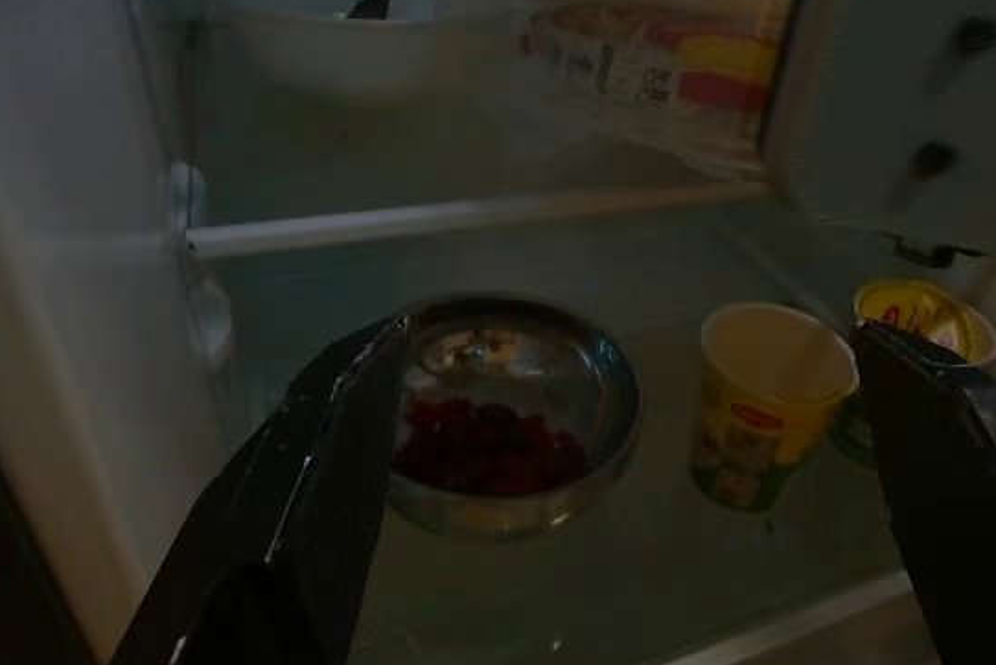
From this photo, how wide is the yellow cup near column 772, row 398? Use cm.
about 7.0 cm
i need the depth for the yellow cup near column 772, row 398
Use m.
about 0.374 m
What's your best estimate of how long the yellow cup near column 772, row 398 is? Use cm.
about 11.8 cm
